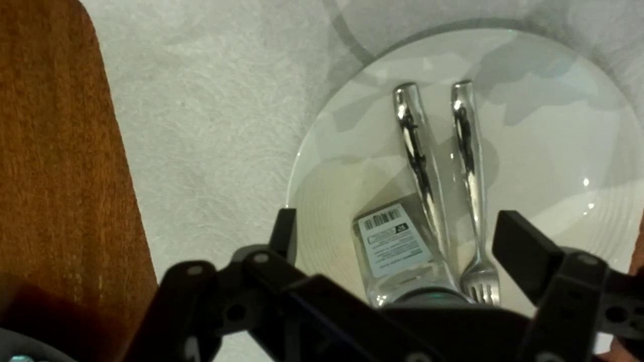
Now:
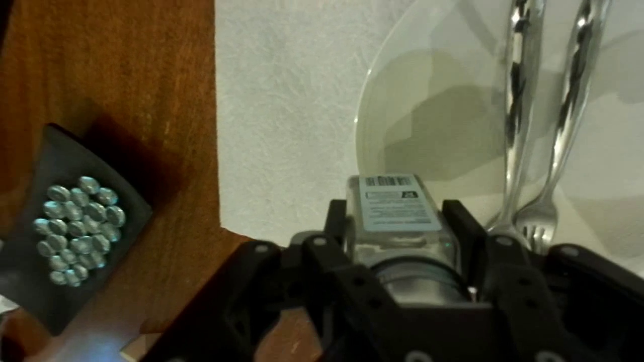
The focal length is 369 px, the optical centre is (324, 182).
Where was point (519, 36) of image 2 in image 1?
[407, 131]
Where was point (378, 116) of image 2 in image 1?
[308, 225]
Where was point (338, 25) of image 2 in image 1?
[250, 152]
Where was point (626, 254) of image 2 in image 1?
hidden
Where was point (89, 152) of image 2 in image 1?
[16, 334]
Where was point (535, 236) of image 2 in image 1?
[485, 297]
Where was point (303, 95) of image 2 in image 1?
[233, 219]
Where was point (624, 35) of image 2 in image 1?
[493, 112]
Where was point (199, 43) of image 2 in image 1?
[118, 196]
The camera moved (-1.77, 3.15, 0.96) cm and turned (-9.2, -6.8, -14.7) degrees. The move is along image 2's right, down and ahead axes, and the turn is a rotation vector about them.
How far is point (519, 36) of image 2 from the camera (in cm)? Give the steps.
In image 1: (407, 131)
Lens distortion: small
Without the rotation = (407, 131) rotated by (9.2, 6.8, 14.7) degrees = (477, 97)
Disparity in y = 97 - 36 = 61 px
Pixels from centre = 97 - 182 = -85 px
Depth = (focal length × move down - pixels from centre × move ahead) / disparity = (369 × 3.15 - (-85) × 0.96) / 61 = (1162.35 - (-81.6)) / 61 = 1243.95 / 61 = 20.4 cm
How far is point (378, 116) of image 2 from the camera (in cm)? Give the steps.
In image 1: (308, 225)
Lens distortion: small
Without the rotation = (308, 225) rotated by (9.2, 6.8, 14.7) degrees = (349, 166)
Disparity in y = 166 - 116 = 50 px
Pixels from centre = 166 - 182 = -16 px
Depth = (focal length × move down - pixels from centre × move ahead) / disparity = (369 × 3.15 - (-16) × 0.96) / 50 = (1162.35 - (-15.36)) / 50 = 1177.71 / 50 = 23.6 cm
